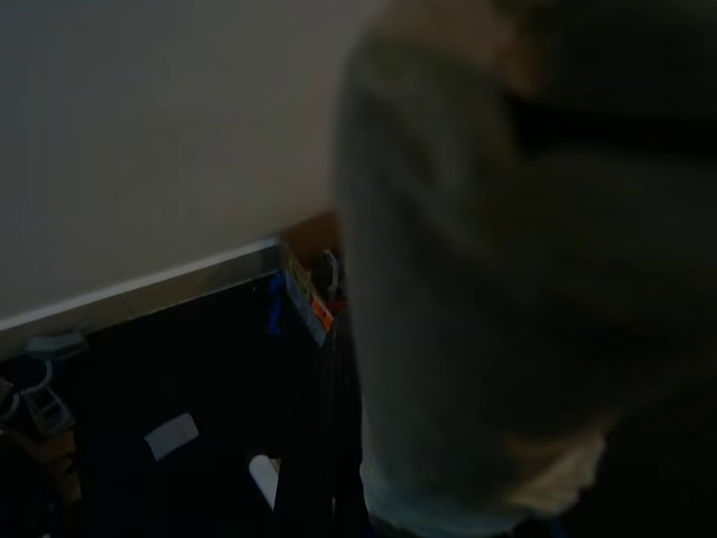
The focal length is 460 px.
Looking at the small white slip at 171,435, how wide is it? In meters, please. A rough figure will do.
0.04 m.
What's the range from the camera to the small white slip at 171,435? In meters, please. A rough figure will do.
0.68 m.
